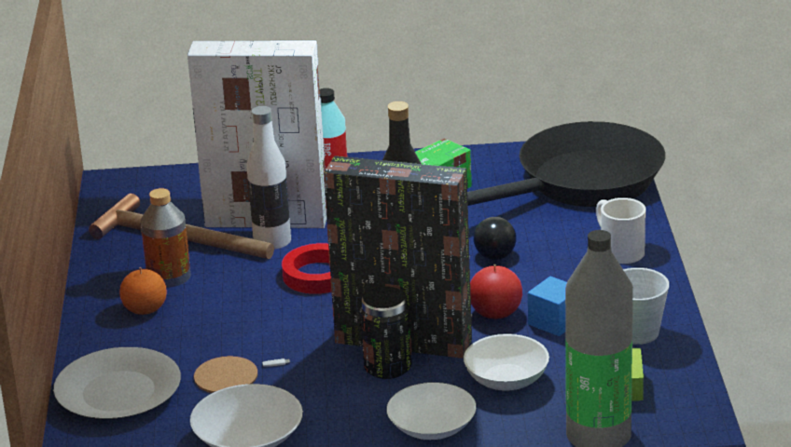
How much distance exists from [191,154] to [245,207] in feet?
7.49

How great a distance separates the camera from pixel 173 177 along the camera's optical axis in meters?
3.59

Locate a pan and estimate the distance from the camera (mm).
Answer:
[584,164], 3553 mm

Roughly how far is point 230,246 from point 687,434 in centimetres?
84.2

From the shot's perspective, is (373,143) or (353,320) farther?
(373,143)

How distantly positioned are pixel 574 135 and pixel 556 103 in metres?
2.25

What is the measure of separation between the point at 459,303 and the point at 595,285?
0.33 meters

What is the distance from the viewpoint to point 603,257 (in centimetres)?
273.7

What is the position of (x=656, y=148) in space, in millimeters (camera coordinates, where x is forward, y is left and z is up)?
(3522, -431, 124)

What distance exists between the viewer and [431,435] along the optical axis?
285.9cm

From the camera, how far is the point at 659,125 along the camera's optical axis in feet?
18.67

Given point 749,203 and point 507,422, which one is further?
point 749,203

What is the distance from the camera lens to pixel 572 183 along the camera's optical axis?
3496 millimetres

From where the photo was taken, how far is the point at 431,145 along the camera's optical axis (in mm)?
3494

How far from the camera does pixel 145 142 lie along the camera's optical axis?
573.3 cm

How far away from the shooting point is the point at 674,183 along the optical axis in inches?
212.84

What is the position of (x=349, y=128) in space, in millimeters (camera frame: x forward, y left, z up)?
(5757, 125, 258)

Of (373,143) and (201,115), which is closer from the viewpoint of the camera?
(201,115)

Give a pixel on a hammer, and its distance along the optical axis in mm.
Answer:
[193,233], 3375 mm
